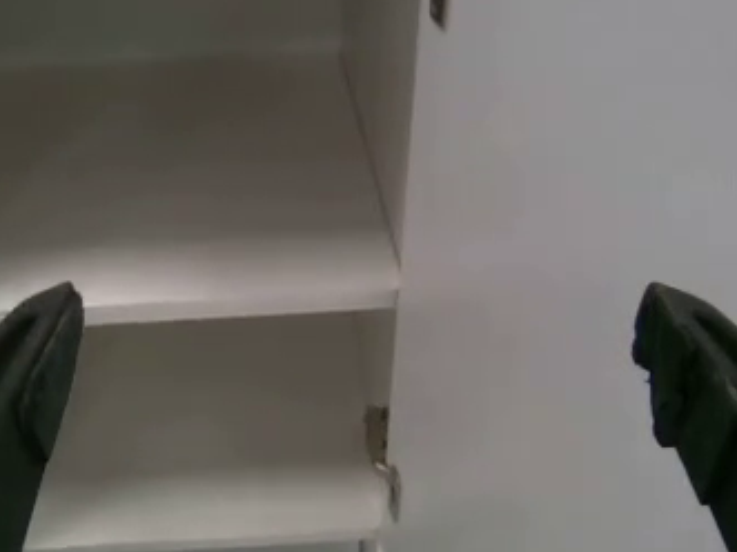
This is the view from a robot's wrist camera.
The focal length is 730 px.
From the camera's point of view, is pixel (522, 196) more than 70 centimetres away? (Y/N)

N

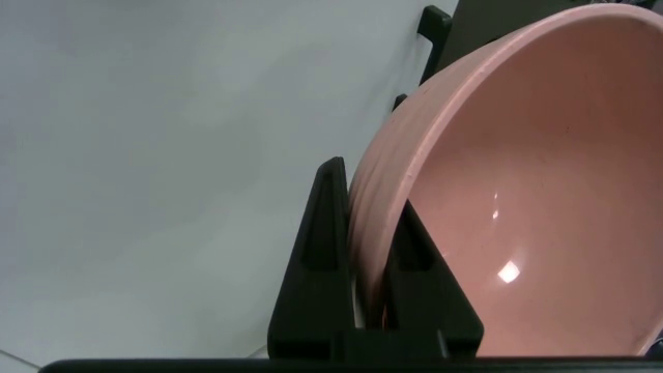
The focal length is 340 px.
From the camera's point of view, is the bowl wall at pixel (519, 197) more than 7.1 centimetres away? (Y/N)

Y

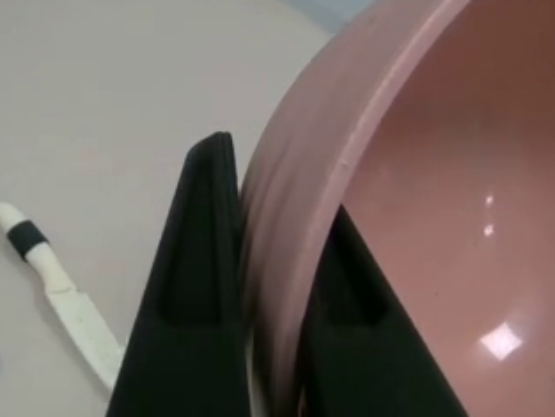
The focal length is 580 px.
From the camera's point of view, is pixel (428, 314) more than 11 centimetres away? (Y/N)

Y

